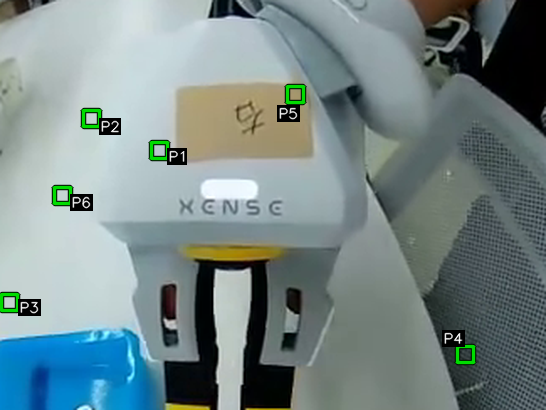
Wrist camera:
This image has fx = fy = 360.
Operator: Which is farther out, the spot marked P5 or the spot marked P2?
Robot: The spot marked P2.
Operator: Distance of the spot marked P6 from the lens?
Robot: 36.1cm.
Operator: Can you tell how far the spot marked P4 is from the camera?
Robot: 31.0cm.
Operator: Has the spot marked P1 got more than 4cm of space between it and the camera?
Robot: Yep.
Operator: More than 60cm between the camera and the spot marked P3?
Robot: Nope.
